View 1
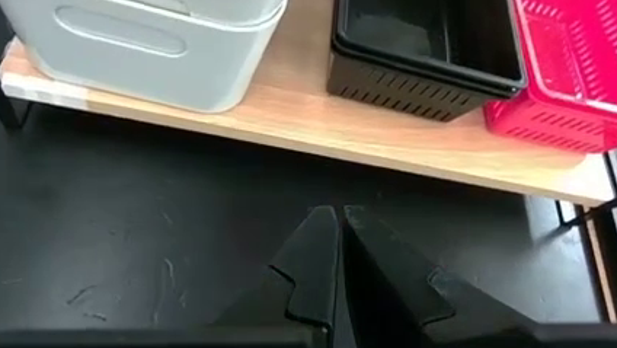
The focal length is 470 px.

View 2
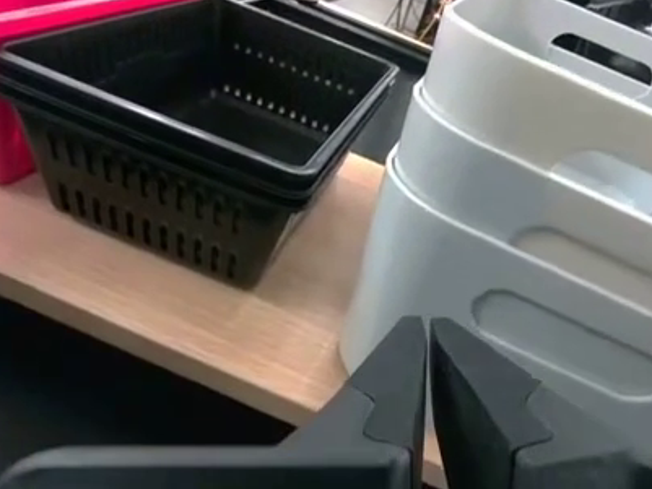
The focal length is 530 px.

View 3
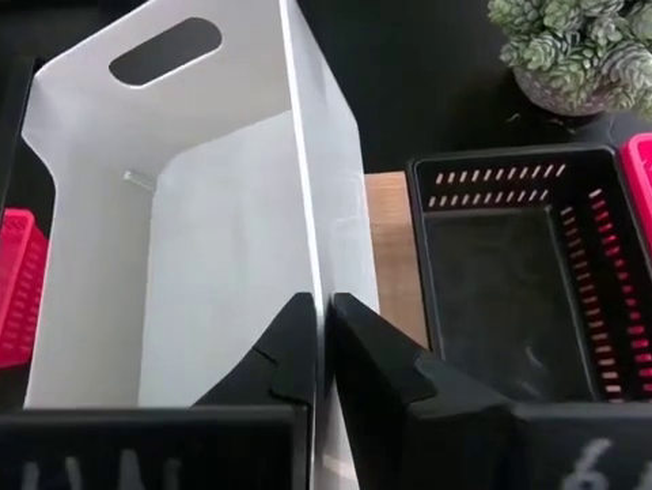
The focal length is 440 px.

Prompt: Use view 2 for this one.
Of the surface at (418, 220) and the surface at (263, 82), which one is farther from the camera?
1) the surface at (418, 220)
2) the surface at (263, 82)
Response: 2

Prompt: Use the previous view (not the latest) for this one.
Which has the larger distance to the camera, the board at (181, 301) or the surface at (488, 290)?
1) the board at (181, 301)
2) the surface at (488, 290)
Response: 1

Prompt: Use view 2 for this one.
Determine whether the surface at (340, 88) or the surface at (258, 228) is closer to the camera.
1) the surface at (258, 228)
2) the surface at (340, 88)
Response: 1

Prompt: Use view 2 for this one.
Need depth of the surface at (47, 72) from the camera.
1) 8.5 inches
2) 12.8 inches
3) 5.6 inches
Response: 1

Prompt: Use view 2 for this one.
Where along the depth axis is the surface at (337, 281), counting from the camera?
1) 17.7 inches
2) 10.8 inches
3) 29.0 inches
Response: 2

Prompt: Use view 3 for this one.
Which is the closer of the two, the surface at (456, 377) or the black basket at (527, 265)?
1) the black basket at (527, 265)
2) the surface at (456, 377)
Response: 2

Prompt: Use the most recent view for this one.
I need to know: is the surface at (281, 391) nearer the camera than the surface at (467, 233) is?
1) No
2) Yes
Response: 2

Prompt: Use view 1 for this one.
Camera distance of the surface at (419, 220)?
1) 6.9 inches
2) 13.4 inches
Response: 2

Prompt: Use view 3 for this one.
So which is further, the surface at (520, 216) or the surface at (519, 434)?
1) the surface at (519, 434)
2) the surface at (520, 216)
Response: 2

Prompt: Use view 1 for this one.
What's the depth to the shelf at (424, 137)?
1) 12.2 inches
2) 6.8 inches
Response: 1

